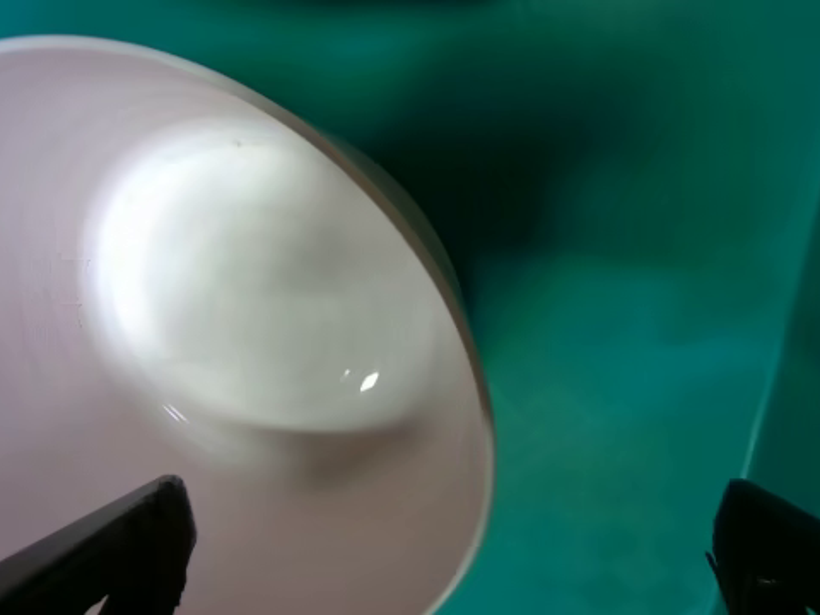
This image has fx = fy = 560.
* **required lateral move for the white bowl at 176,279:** left
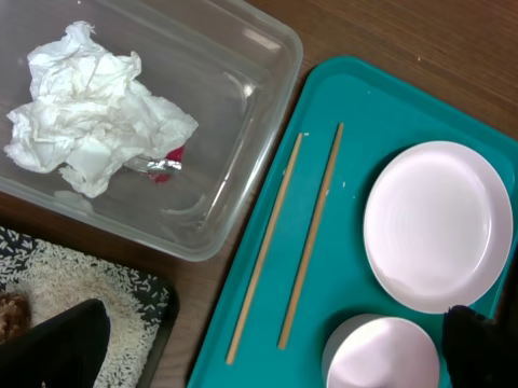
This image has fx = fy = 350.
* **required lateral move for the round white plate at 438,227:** right
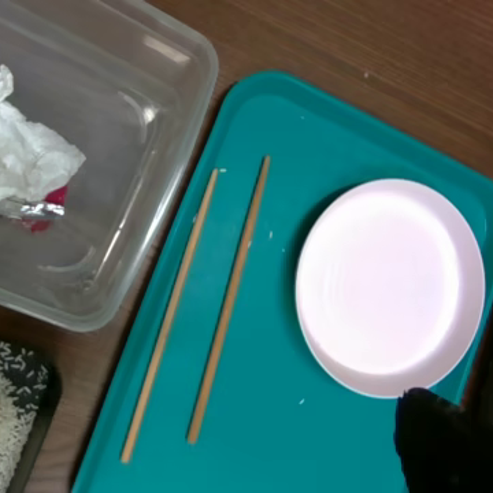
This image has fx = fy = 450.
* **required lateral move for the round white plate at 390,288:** right
